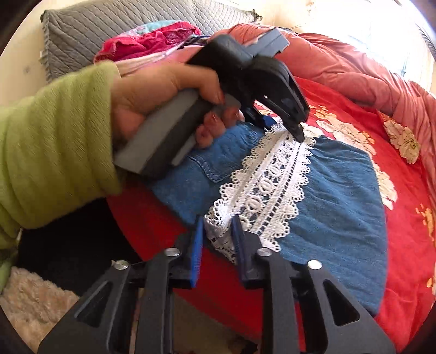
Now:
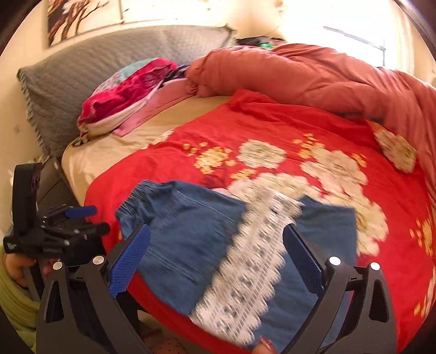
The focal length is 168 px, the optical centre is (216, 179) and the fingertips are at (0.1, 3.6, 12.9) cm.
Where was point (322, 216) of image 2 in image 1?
[338, 150]
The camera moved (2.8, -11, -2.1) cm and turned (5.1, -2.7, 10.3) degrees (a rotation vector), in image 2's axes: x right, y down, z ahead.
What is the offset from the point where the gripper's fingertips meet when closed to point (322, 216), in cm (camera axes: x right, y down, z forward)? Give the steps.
Same point in image 1: (338, 150)
Lens distortion: too large to triangulate
Estimated depth ~ 20.5 cm
Right of the camera ~ 15.5 cm
Down from the camera ~ 5.3 cm
From the fingertips = (right, down, depth) - fingertips = (15.5, 5.3, 20.5) - (0.1, 3.6, 12.9) = (15.4, 1.7, 7.6) cm
Between the fingers? no
